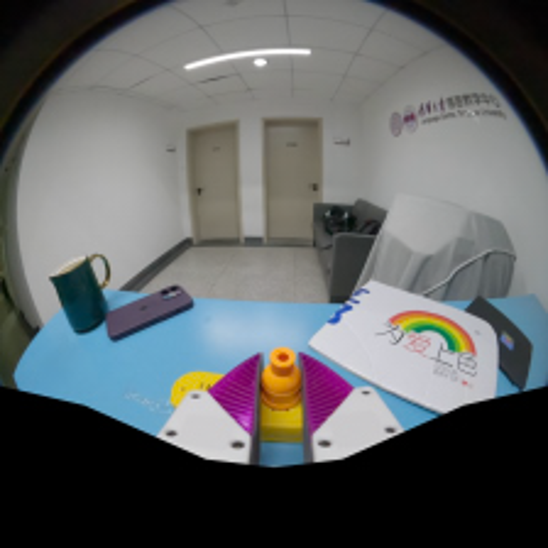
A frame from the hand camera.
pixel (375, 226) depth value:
6.0 feet
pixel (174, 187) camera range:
10.0 feet
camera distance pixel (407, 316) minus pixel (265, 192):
-9.5 feet
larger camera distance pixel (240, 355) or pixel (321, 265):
pixel (321, 265)
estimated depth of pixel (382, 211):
6.6 feet
